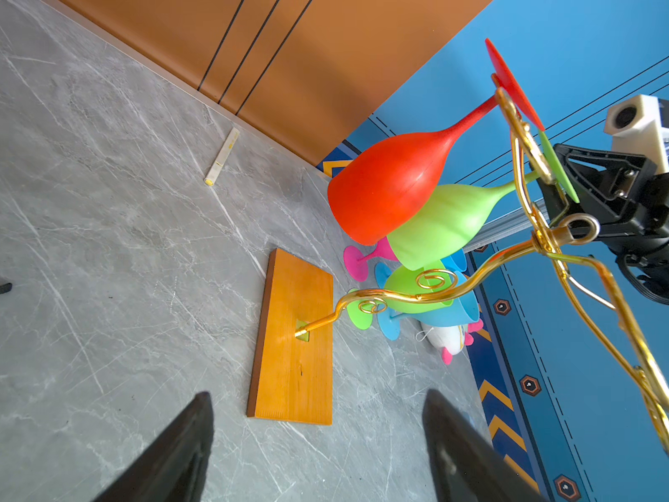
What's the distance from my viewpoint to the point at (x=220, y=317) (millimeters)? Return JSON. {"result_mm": 347}
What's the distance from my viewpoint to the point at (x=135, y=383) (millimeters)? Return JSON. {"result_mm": 263}
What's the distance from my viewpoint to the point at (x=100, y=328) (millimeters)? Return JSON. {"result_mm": 258}
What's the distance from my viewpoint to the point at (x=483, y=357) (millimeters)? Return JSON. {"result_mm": 853}
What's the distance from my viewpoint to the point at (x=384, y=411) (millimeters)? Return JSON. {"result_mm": 492}
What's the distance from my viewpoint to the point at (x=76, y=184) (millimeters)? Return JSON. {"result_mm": 285}
